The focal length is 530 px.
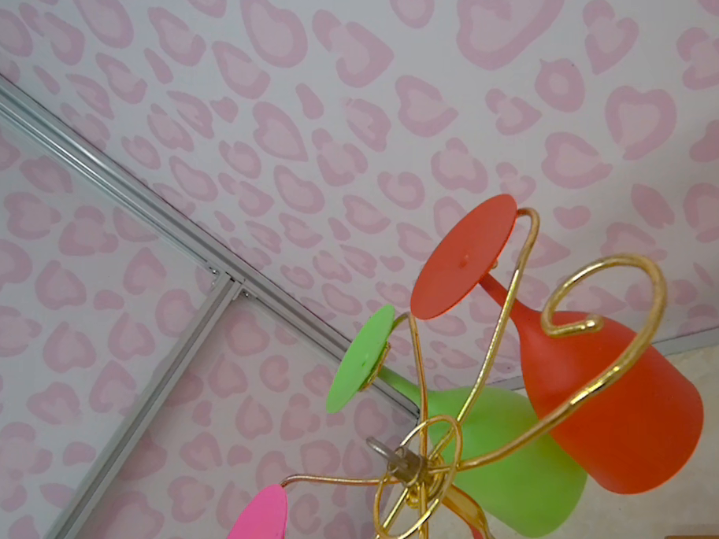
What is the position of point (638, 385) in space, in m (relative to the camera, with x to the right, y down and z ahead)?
(0.153, 0.059, 0.266)

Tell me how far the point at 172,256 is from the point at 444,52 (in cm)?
56.4

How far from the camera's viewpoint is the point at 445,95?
0.52 m

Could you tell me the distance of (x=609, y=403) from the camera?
26.5cm

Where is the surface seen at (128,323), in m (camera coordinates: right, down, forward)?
(-0.330, 0.080, 0.829)

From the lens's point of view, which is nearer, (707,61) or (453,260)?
(453,260)

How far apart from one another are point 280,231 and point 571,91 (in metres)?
0.47

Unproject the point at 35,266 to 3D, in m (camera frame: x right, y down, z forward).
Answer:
(-0.434, 0.004, 0.801)

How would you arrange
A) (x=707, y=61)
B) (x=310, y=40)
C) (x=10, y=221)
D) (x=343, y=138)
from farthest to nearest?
(x=10, y=221) → (x=343, y=138) → (x=310, y=40) → (x=707, y=61)

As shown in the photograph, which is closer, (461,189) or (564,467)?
(564,467)

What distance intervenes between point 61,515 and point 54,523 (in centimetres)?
2.2

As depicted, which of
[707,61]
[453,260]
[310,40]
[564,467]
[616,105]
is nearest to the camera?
[453,260]

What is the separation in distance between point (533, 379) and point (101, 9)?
61.3 cm

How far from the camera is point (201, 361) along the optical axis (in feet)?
2.82

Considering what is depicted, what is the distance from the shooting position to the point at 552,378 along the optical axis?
0.907 ft

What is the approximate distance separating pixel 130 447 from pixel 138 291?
0.22m

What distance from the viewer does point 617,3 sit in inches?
15.35

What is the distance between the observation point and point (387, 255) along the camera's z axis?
72.7cm

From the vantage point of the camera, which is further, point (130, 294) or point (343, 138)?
point (130, 294)

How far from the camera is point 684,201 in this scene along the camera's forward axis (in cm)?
45.9

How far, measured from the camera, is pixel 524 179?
0.53 metres

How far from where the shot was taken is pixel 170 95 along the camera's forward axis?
70.5 centimetres

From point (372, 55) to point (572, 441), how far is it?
38.7 centimetres
